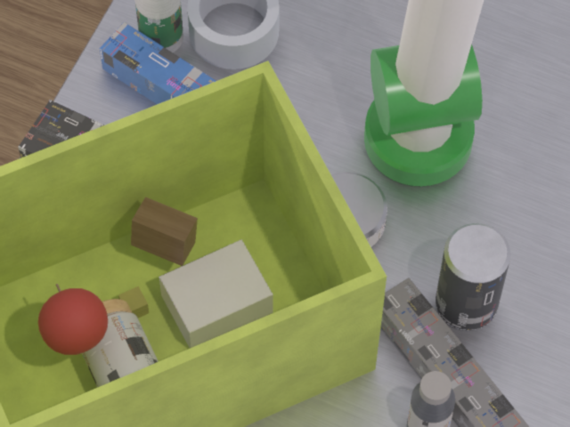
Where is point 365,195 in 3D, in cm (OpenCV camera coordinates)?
(8.5, -1.9, 201.9)

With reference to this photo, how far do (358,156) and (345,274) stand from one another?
0.238 metres

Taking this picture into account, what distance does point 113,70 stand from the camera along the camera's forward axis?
6.940ft

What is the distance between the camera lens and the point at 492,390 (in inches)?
75.23

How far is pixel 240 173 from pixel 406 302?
0.751ft

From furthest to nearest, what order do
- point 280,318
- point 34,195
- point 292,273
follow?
point 292,273 → point 34,195 → point 280,318

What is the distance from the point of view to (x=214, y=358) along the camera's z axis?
1.752 meters

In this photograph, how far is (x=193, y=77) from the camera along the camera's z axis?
2.075 metres

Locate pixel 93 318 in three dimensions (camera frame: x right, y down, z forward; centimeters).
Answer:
(-18.5, 10.2, 185.6)

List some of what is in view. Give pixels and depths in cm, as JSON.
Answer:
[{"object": "bottle", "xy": [432, 401], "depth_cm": 183.8}]

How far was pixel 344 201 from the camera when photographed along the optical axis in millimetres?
1806

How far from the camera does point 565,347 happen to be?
197.7cm

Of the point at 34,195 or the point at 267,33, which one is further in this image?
the point at 267,33

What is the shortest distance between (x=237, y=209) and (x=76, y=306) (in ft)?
0.867

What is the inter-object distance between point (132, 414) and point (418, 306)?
0.342 meters

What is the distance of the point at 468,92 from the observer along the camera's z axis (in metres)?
1.951

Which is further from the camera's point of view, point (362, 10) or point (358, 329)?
point (362, 10)

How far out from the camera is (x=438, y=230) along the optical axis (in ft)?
6.692
